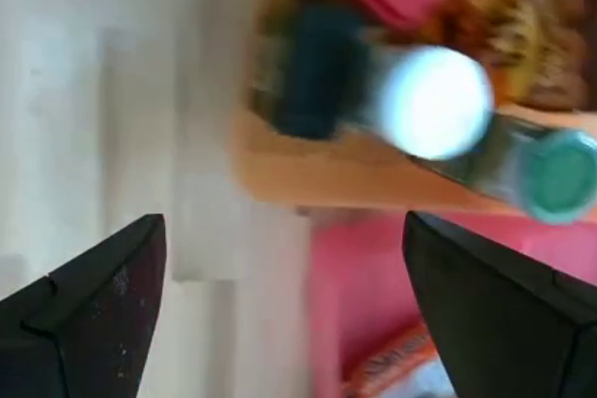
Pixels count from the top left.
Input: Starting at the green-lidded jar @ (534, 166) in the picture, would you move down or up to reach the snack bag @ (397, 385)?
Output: down
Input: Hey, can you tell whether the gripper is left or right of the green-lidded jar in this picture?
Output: left
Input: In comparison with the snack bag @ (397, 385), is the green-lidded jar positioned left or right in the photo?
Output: right
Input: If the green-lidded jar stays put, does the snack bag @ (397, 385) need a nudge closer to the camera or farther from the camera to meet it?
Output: closer
